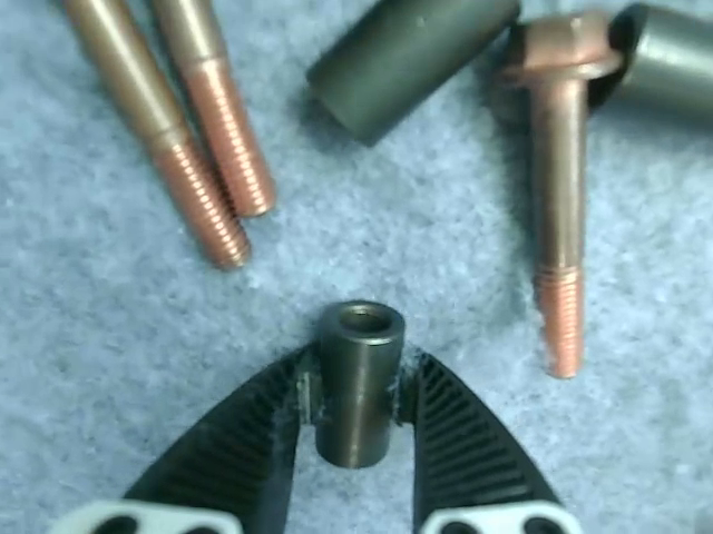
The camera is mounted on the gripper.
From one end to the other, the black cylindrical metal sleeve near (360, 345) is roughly 3.8 cm.
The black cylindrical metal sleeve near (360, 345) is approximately 1.6 cm in width.
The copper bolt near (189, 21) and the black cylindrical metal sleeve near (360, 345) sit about 6.5 cm from each other.
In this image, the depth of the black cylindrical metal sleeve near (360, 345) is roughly 10.1 cm.
